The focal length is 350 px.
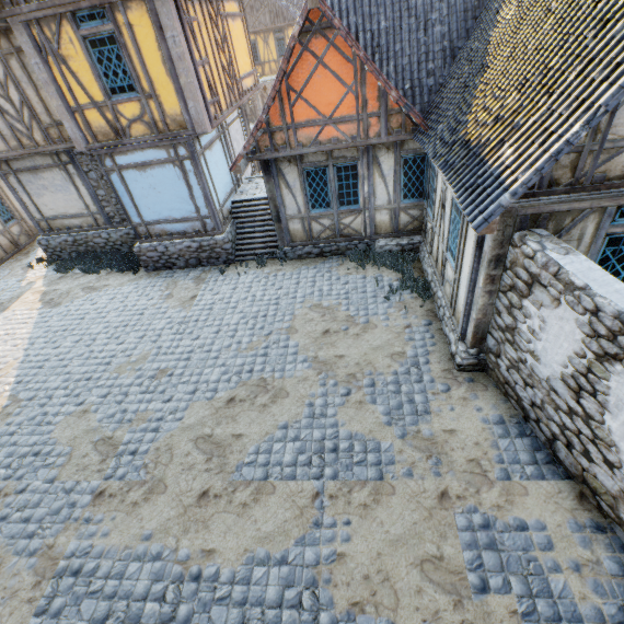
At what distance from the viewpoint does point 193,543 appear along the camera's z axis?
17.7 feet

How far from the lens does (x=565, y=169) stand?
5.11m

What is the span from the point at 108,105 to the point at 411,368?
10.4 metres

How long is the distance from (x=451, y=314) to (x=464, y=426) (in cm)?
257

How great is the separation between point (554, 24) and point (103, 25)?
9.52 meters

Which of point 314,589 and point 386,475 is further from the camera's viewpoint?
point 386,475

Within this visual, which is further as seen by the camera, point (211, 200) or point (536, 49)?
point (211, 200)

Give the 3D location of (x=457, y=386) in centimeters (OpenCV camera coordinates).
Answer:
(291, 152, 697)

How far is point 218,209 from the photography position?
11624 millimetres

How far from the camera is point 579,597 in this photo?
4275 millimetres

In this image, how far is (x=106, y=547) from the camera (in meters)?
5.53

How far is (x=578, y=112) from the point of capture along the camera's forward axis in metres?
4.17

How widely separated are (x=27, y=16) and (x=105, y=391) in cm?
904

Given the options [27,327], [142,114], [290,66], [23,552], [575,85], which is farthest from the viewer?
[27,327]

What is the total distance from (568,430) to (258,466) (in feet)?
16.5

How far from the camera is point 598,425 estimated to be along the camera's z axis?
4625 millimetres

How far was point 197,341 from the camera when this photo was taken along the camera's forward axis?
30.4 feet

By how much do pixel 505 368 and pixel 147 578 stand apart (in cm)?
684

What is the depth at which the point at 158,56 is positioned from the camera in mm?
8913

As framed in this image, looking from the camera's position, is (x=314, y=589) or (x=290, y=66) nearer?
(x=314, y=589)

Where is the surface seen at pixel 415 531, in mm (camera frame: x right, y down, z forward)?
(1541, 3280, 5096)

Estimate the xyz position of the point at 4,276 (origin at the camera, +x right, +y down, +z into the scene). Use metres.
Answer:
(-12.31, -1.39, 14.11)

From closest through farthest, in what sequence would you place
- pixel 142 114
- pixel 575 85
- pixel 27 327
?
pixel 575 85 → pixel 142 114 → pixel 27 327
